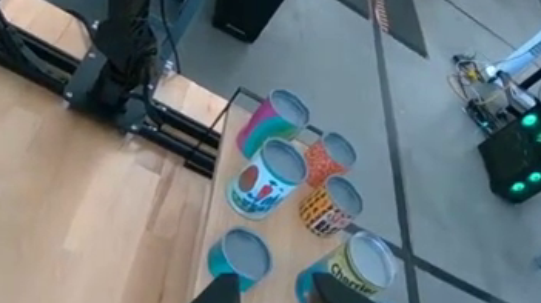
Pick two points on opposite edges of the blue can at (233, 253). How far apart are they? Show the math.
Physical span ≈ 6.1 cm
Edge pixels: (219, 239), (259, 279)
Span in pixels = √((259 − 219)² + (279 − 239)²) = 57 px
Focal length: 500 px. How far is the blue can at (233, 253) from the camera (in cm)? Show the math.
Distance = focal length × physical span ÷ span in pixels = 500 × 6.1 ÷ 57 = 53.5 cm
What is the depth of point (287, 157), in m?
0.577
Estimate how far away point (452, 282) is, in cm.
265.1
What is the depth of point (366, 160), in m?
2.883
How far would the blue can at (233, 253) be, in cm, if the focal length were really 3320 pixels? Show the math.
Distance = focal length × physical span ÷ span in pixels = 3320 × 6.1 ÷ 57 = 355.3 cm
